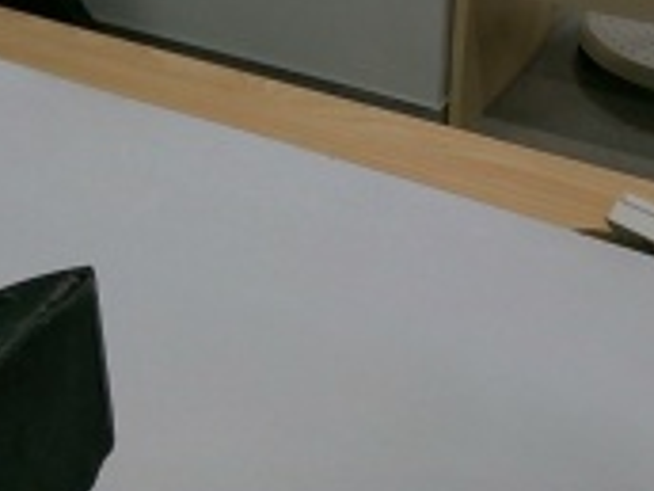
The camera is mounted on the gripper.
Query: Along the viewing direction, how far away is the surface at column 538, row 230?
Result: Approximately 0.390 m.
Query: Distance of the surface at column 473, row 81 from the lens?
Result: Approximately 1.622 m.
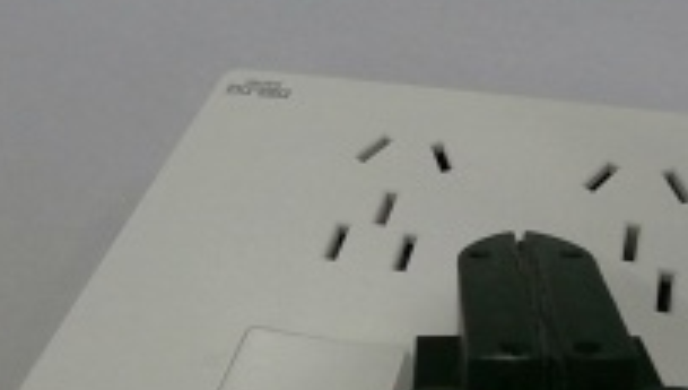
Query: Along the viewing direction, how far away is the surface at column 89, row 110?
Result: Approximately 0.211 m.
Query: Distance of the surface at column 164, row 140 from the lens?
Result: Approximately 0.197 m.
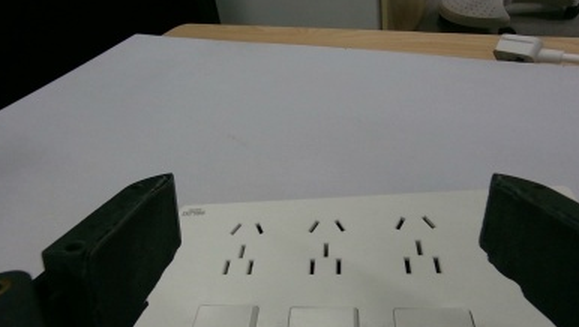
Query: Along the viewing direction, how far away is the surface at column 407, row 39?
Result: Approximately 0.388 m.
Query: Distance of the surface at column 275, row 15 from the lens?
Result: Approximately 1.595 m.
